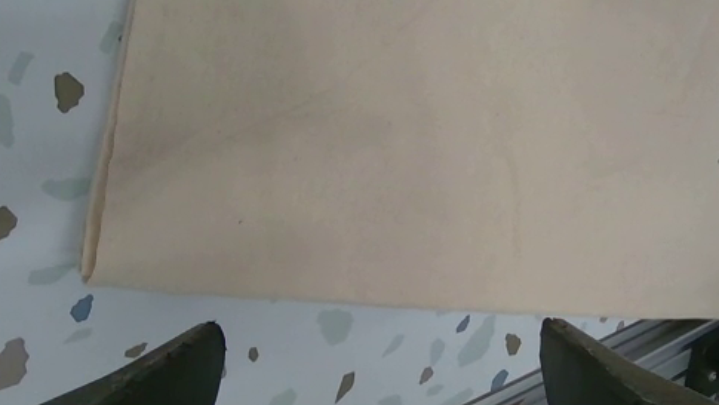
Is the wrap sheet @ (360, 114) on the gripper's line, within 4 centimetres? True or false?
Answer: true
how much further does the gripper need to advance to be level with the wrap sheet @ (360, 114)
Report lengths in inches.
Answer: 4.5
